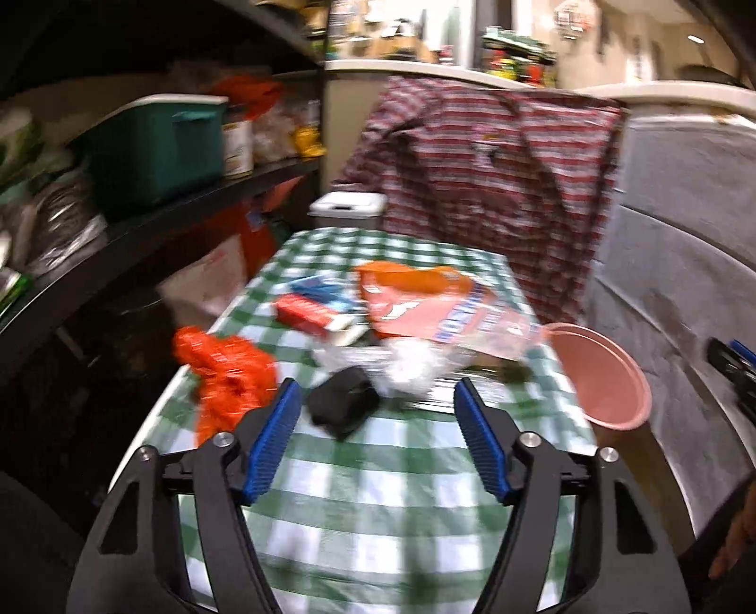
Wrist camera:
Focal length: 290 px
Give the depth of the blue wrapper relative to the camera.

397 mm

Determine the physical width of the red carton at (310, 314).

41 mm

Give a pixel on the green checked tablecloth, and its distance along the optical axis in mm.

(378, 510), 182 mm

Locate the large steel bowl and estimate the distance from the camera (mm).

large steel bowl not visible

Give a pixel on the large orange printed packet, and its distance along the optical axis in mm.

(425, 302), 371 mm

